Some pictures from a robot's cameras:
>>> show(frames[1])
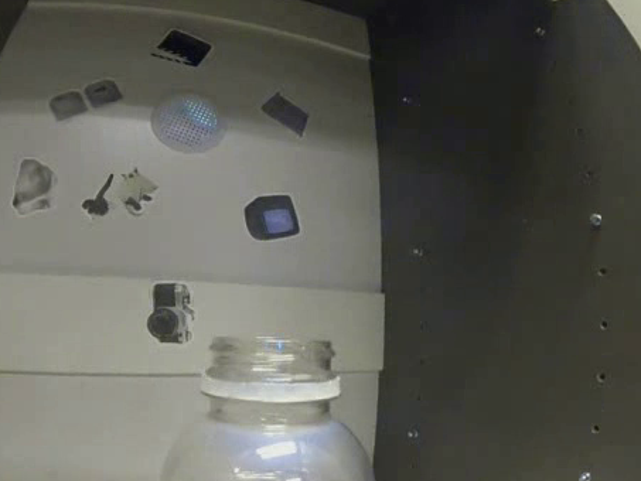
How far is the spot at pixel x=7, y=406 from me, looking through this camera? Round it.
0.23 m

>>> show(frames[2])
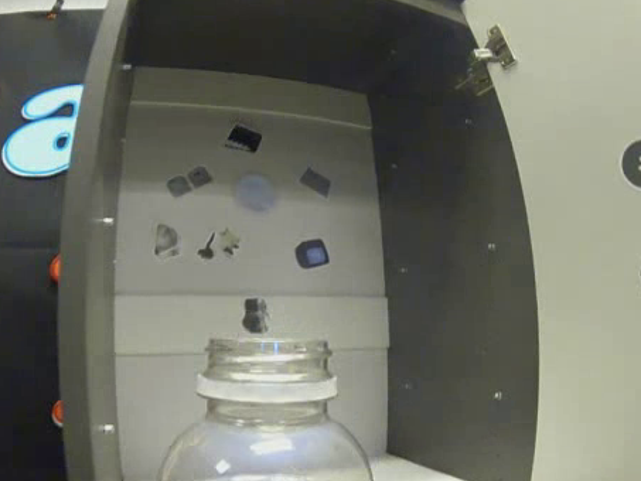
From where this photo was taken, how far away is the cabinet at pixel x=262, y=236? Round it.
0.59 m

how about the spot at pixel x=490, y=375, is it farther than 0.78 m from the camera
no

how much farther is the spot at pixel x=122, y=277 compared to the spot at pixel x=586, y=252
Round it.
0.19 m

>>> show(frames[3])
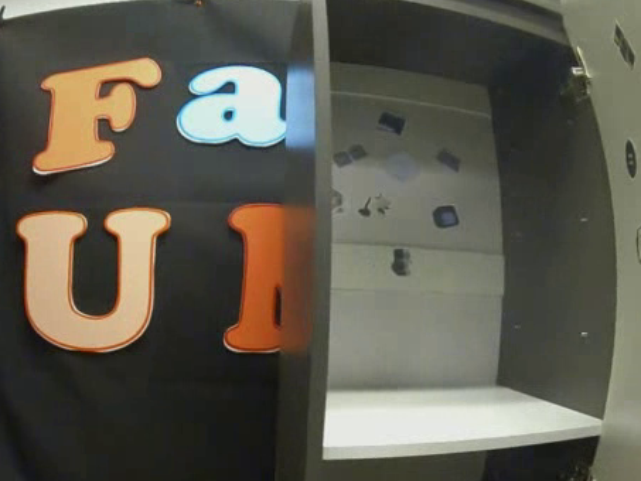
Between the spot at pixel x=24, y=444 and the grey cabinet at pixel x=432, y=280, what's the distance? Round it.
0.90 m

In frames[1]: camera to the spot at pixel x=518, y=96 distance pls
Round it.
0.28 m

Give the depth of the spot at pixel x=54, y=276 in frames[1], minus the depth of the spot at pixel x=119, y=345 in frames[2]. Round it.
-0.19 m

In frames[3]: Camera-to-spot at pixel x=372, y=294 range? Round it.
0.69 m

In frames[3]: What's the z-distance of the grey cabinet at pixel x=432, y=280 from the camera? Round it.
0.70 m

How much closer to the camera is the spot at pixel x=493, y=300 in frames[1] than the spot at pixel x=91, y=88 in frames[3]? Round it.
0.62 m

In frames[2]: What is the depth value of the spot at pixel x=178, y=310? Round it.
0.50 m

